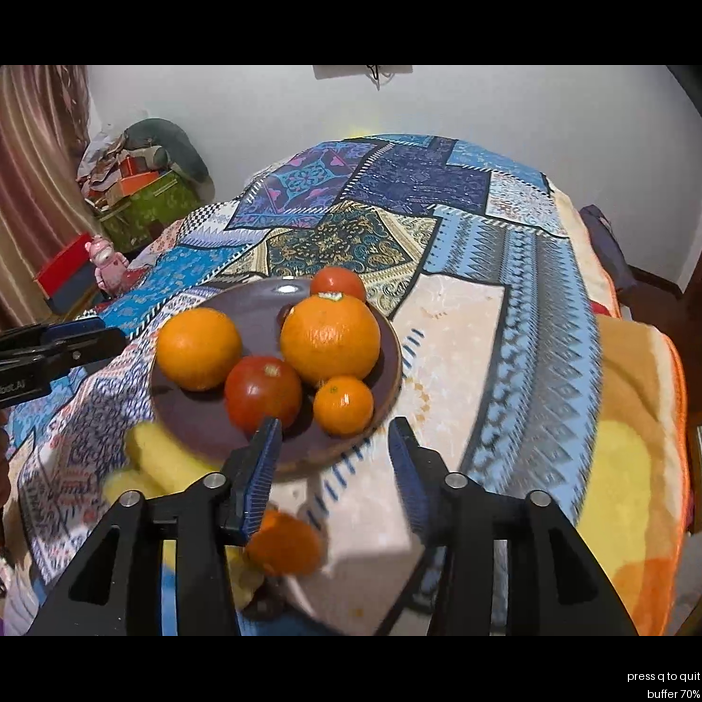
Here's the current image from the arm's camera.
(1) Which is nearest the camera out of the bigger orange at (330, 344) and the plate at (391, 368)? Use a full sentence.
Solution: Between the plate at (391, 368) and the bigger orange at (330, 344), the nearer to the camera turns out to be the bigger orange.
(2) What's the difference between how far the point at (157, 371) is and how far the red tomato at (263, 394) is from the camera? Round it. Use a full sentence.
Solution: From the camera, the point at (157, 371) is more distant than the red tomato at (263, 394) by 4 cm.
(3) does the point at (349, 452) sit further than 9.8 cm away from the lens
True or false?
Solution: true
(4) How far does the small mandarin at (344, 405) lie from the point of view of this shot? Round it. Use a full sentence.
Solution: By my estimate, the small mandarin at (344, 405) is 16 cm from the camera.
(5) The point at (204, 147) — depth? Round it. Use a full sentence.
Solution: In camera coordinates, the point at (204, 147) has a depth of 114 cm.
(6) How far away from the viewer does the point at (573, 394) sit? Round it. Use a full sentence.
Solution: The distance from the camera to the point at (573, 394) is 15 cm.
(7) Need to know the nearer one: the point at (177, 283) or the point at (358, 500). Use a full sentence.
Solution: Comparing the point at (177, 283) and the point at (358, 500), the smaller distance from the camera belongs to the point at (358, 500).
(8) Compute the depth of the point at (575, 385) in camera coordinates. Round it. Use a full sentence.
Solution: The distance between the lens and the point at (575, 385) is 15 cm.
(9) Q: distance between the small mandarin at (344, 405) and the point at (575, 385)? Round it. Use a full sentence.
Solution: From the small mandarin at (344, 405) to the point at (575, 385) it is 16 cm.
